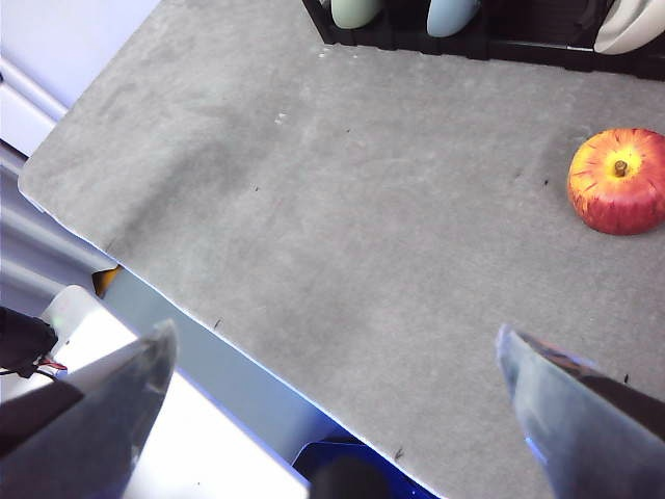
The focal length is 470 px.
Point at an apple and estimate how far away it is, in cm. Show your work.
Location: (617, 166)
Edges: (616, 129), (616, 234)
Size in pixels = 234 - 129 = 105 px
Actual size ~ 7.1 cm
Distance from the camera = focal length * actual size / size in pixels = 470 * 7.1 / 105 = 31.8 cm
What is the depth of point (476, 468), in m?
0.320
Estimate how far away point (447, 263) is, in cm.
39.8
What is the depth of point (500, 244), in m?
0.386
